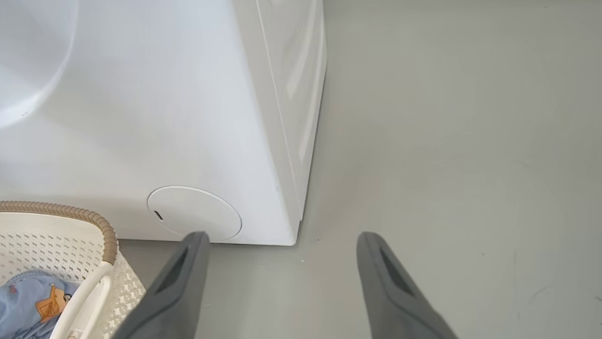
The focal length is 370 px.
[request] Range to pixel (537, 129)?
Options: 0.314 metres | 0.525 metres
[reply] 0.525 metres
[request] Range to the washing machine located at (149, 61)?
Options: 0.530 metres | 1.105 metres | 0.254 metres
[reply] 0.254 metres
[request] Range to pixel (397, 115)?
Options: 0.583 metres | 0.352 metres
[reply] 0.583 metres
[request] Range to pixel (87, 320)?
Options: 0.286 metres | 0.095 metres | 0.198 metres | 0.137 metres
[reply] 0.286 metres
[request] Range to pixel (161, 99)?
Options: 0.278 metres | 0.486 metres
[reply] 0.278 metres
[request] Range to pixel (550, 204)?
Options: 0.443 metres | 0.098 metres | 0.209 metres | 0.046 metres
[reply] 0.443 metres
